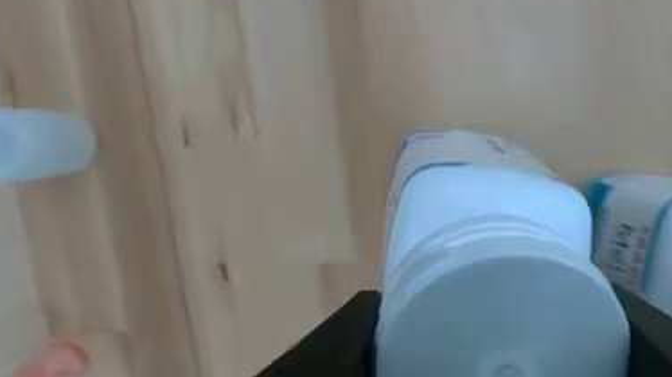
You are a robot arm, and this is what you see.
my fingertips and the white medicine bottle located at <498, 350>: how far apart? Something like 2.5 cm.
